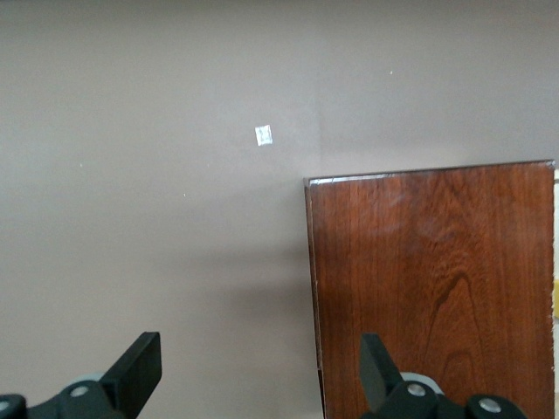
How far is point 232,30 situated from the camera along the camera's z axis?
0.542 metres

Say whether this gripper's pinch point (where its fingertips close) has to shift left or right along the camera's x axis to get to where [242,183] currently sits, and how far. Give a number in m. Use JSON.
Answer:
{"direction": "left", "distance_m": 0.056}

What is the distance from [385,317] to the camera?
368 mm

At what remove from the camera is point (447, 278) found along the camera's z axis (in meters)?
0.362

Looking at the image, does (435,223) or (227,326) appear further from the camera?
(227,326)

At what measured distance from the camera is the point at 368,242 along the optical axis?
36.0 cm

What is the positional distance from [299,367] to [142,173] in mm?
430

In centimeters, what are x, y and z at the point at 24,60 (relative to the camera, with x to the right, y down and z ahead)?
(-42.6, -25.2, 55.4)

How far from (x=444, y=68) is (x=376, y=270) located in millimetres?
378

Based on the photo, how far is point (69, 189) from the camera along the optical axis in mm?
574

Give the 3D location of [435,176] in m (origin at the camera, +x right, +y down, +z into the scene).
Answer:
(0.160, -0.038, 0.353)

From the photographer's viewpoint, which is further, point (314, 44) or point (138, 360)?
point (314, 44)

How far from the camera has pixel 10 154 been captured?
571 mm

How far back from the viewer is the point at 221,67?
0.548 m

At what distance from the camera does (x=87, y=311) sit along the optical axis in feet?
1.949

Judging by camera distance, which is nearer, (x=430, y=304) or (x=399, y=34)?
(x=430, y=304)

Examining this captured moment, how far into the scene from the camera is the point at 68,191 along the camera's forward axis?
574mm

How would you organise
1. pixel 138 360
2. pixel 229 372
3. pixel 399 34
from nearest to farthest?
pixel 138 360
pixel 399 34
pixel 229 372

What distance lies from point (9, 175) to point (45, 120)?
11.7 centimetres

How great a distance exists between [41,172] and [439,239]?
0.624 metres

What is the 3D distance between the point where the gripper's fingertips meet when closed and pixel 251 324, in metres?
0.446

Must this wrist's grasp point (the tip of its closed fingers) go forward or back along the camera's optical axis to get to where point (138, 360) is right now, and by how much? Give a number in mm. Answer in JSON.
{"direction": "back", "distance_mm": 35}

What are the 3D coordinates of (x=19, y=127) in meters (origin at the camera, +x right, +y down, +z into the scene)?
(-0.443, -0.146, 0.566)

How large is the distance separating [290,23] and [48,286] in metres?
0.610

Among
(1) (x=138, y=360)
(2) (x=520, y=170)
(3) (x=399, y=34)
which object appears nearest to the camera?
(1) (x=138, y=360)

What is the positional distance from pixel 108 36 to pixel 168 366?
1.870 feet

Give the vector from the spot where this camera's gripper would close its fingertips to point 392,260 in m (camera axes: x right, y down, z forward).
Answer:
(0.128, -0.012, 0.197)
